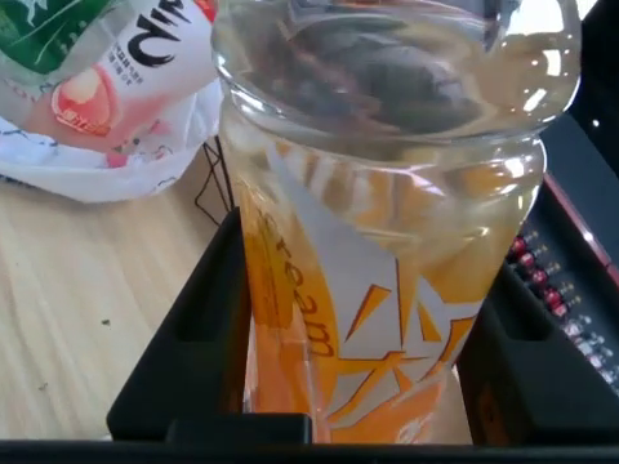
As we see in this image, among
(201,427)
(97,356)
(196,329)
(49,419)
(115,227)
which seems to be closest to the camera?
(201,427)

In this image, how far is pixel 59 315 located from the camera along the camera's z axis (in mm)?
263

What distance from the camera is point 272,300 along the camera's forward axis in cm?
9.0

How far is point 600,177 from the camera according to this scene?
2105 mm

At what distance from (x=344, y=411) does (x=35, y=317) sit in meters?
0.227

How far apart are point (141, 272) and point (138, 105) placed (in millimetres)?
136

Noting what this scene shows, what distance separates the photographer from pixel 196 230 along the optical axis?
0.476m

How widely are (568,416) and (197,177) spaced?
526mm

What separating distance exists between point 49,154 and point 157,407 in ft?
0.839

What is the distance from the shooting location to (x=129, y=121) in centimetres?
32.1

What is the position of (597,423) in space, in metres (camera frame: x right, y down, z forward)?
(0.045, 0.030, 0.064)

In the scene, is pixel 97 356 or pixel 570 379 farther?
pixel 97 356

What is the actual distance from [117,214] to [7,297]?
0.141 metres

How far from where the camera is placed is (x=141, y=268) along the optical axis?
358 millimetres

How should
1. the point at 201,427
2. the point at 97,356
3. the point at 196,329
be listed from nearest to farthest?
the point at 201,427 → the point at 196,329 → the point at 97,356

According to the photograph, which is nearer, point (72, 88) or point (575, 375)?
point (575, 375)

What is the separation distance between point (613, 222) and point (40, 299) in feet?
7.806

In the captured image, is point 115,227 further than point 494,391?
Yes

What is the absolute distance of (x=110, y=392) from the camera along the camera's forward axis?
262 millimetres

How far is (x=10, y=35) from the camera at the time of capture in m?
0.331

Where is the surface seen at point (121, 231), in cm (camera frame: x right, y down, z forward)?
(-16.0, -0.1, 36.3)

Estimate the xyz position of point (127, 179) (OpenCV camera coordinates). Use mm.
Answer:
(-137, -40, 321)

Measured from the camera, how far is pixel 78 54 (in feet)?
1.184
